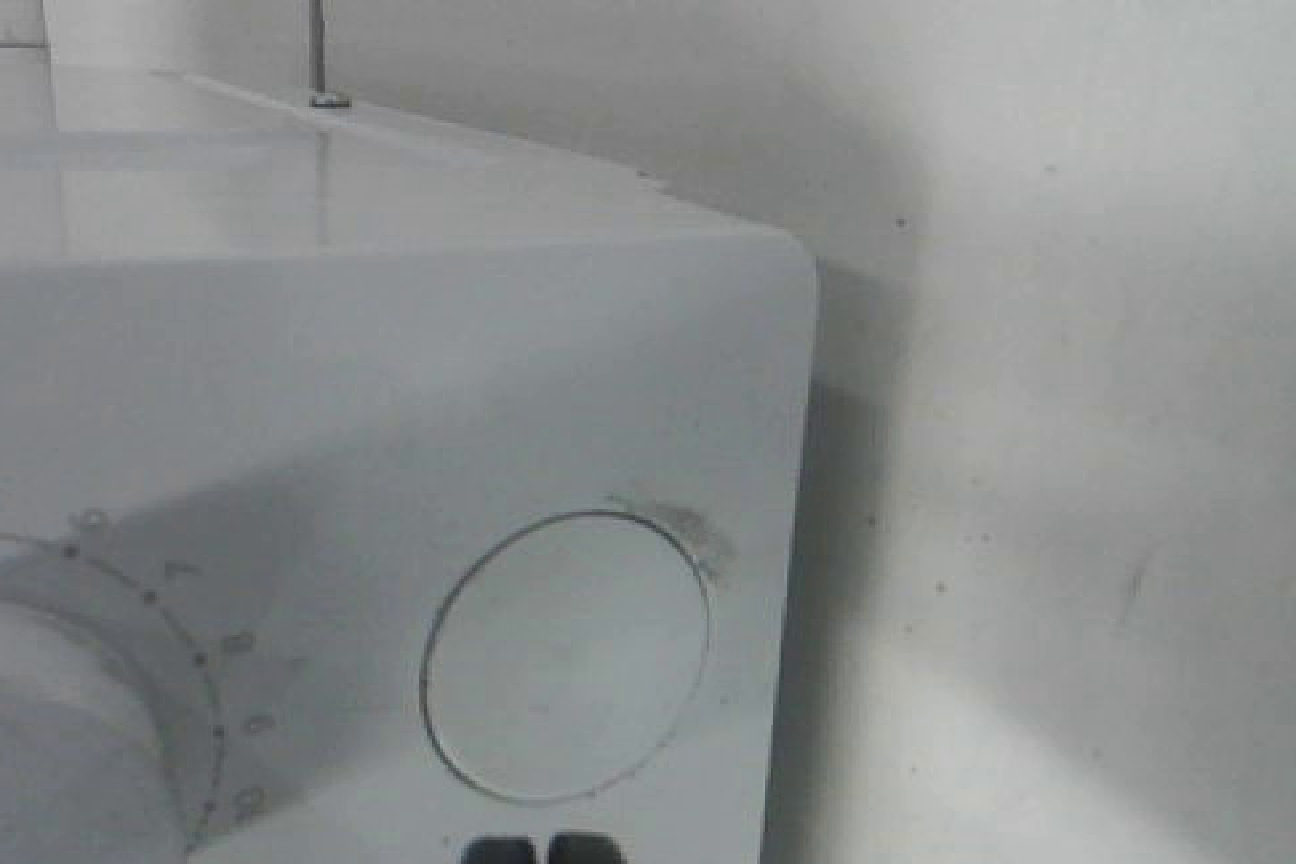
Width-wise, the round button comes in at 3.6 cm.
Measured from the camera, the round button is 14.8 cm away.
